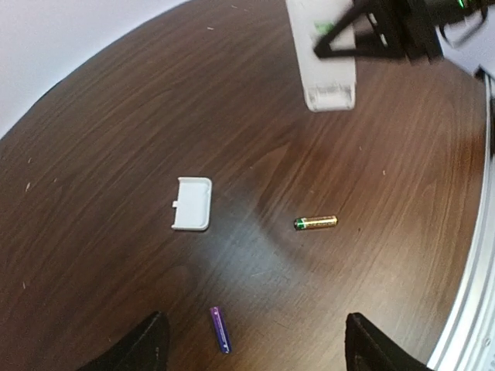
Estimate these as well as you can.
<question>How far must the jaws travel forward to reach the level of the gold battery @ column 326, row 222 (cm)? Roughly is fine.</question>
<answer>16 cm</answer>
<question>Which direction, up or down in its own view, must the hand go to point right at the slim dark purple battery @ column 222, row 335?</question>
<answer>down</answer>
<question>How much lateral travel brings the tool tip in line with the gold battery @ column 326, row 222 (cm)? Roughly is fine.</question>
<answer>right by 7 cm</answer>
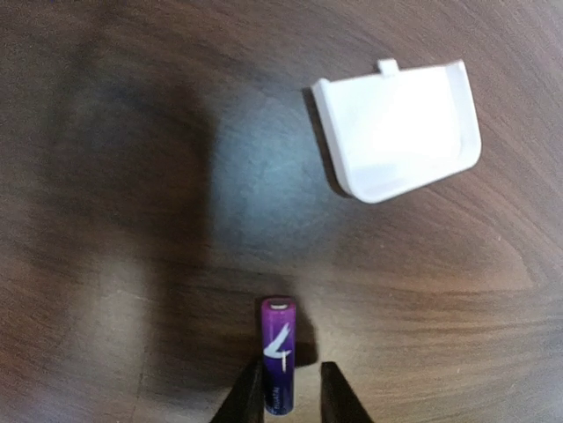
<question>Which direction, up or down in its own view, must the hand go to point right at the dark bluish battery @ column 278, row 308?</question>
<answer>up</answer>
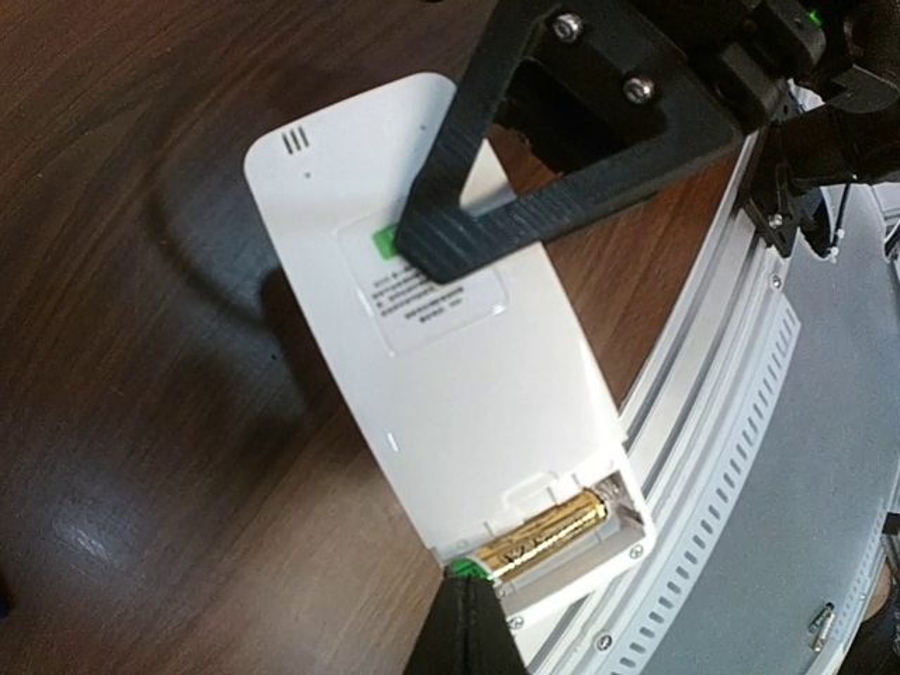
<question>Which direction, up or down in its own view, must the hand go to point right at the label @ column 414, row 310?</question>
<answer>up</answer>
